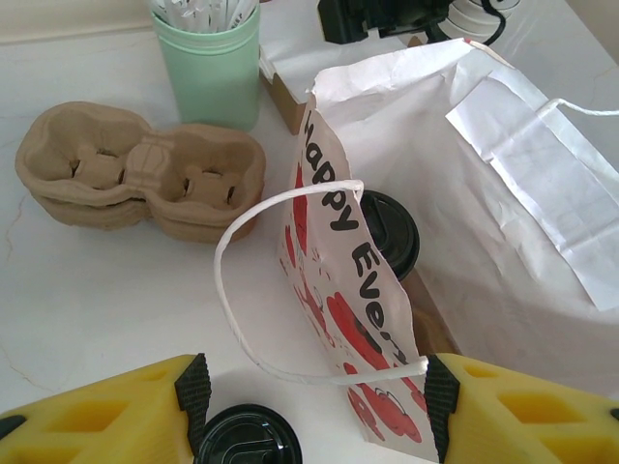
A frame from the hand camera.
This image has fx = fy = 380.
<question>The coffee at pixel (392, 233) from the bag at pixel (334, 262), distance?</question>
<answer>~12.3 centimetres</answer>
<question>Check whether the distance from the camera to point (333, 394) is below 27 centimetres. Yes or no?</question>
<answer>no</answer>
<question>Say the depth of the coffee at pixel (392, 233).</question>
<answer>It's about 31.2 centimetres away.</answer>
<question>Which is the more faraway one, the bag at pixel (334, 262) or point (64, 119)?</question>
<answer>Point (64, 119) lies farther out.</answer>
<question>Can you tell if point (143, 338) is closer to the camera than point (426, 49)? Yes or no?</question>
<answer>no</answer>
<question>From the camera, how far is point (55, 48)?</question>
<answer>Maybe 50.9 centimetres.</answer>
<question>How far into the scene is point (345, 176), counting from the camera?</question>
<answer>It's about 17.9 centimetres away.</answer>
